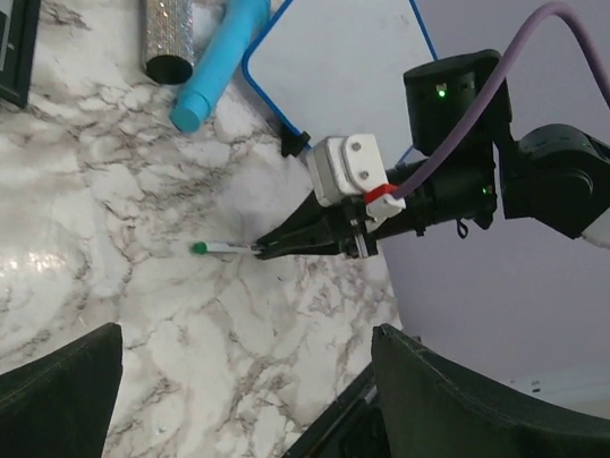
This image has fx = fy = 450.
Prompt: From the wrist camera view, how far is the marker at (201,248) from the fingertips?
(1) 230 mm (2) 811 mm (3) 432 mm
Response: 1

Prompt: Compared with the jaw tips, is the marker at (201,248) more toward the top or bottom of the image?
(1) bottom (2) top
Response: 2

